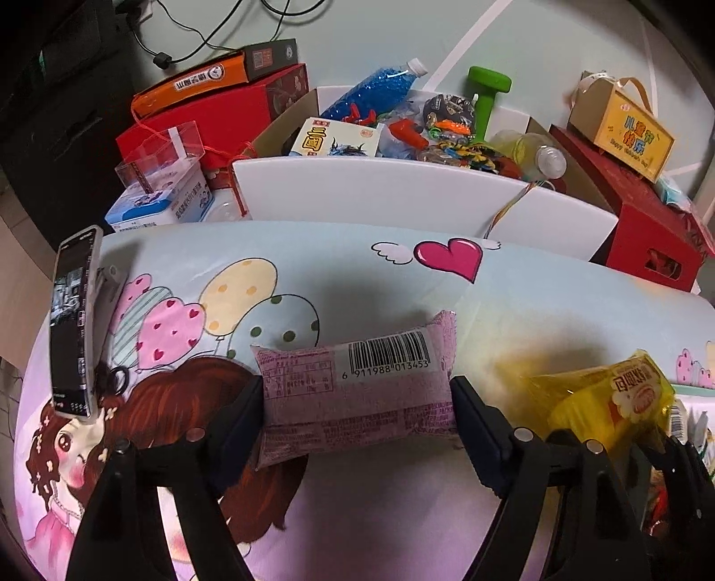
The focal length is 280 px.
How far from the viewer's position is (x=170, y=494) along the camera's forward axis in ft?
0.346

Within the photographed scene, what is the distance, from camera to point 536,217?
21.3 cm

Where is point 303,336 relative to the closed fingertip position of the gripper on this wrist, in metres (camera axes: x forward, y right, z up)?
(0.034, -0.032, 0.017)

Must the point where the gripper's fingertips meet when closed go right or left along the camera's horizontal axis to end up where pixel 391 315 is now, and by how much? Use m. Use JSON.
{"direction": "right", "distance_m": 0.022}

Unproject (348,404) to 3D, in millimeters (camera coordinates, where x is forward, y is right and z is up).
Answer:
(97, -3, -36)

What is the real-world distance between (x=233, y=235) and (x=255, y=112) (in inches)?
7.68

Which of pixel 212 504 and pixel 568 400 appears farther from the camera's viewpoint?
pixel 568 400

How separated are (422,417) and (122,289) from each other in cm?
27.6

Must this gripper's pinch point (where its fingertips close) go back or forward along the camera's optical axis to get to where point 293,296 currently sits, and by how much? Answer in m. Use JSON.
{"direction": "forward", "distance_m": 0.050}

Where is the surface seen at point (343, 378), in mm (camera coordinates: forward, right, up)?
(101, -5, -27)

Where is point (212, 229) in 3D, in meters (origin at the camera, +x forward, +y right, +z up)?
(0.224, -0.133, 0.073)

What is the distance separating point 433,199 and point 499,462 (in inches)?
8.52

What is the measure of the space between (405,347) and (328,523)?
100 mm

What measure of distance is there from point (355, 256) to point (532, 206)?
6.83 inches

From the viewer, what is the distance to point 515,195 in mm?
201

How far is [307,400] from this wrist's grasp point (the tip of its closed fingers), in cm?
3.7

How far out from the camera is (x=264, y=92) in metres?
0.248

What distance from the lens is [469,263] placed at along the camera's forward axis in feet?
0.632

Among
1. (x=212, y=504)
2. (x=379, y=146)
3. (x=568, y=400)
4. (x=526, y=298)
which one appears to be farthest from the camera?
(x=379, y=146)

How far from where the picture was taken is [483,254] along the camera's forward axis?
0.199 metres

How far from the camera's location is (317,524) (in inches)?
4.24

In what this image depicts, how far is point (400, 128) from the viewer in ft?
1.043

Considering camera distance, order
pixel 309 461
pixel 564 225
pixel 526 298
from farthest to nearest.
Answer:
pixel 564 225 → pixel 526 298 → pixel 309 461

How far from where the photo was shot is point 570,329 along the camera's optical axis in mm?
163

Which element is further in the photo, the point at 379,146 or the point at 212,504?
the point at 379,146

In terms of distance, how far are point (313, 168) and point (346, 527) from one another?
26.1 cm
